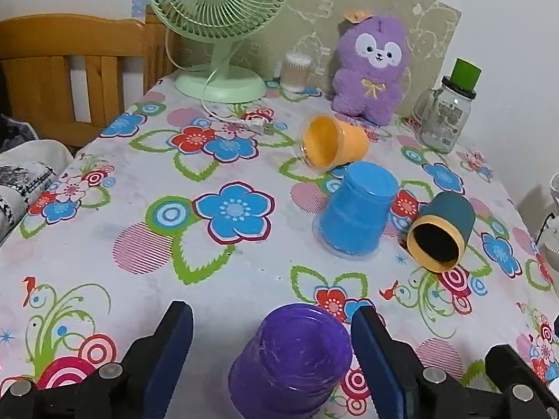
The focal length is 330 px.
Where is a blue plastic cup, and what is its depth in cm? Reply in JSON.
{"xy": [352, 221], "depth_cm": 29.3}
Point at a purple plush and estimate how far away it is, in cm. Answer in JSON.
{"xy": [372, 52], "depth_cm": 51.5}
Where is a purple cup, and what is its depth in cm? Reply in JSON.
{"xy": [296, 357], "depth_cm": 15.4}
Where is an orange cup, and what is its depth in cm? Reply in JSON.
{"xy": [329, 142], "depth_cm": 41.6}
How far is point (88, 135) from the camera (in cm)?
74.9
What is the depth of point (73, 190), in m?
0.32
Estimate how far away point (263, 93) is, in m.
0.58
